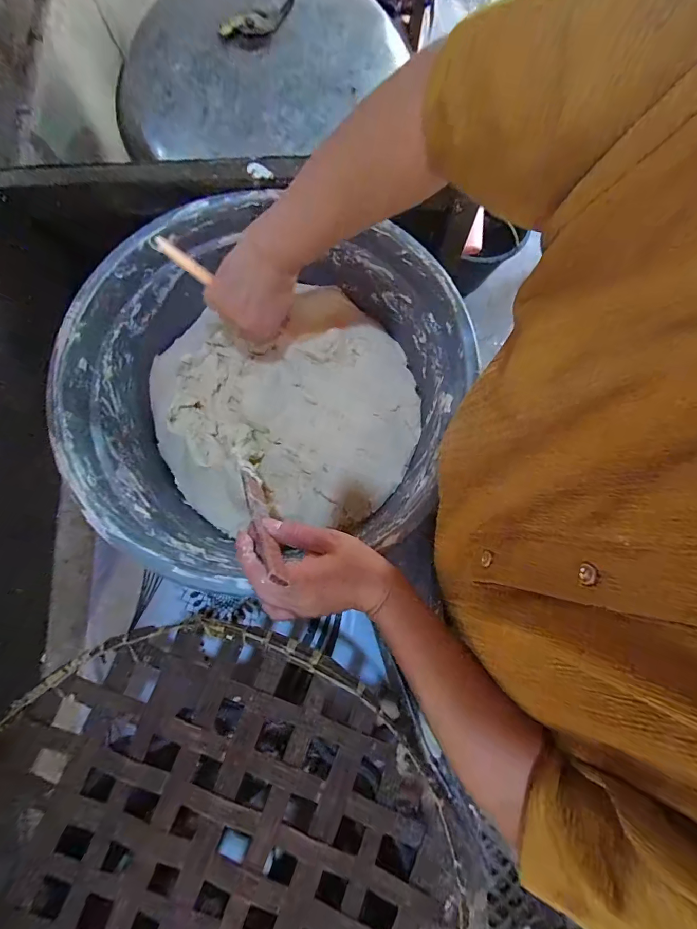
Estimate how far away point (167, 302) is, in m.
0.377
